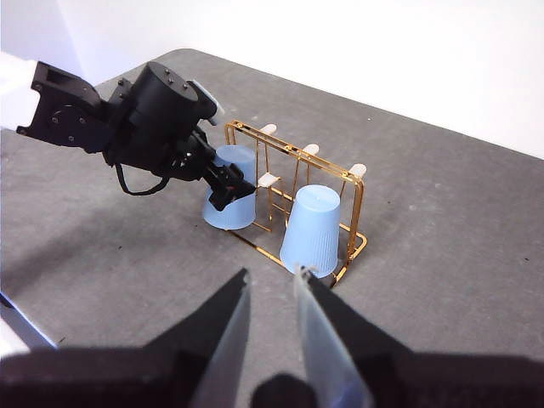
Is it the surface at (257,381) or the surface at (459,116) that's closer to the camera?
=> the surface at (257,381)
Is the separation between the surface at (524,330) and the camera under 50 inches?
=> yep
In this image, which is closer: the surface at (4,99) or the surface at (370,159)?
=> the surface at (4,99)
How far does the camera sit from the surface at (499,172) in inches?
=> 28.6 inches
please estimate depth for the surface at (144,295)
(Unit: inches)
=> 21.4 inches
What's the distance between the surface at (4,99) and the surface at (144,295) in inches?
=> 12.2 inches
What is the Euclidean distance between the surface at (459,116) and the surface at (499,172) in inches?
=> 5.9 inches
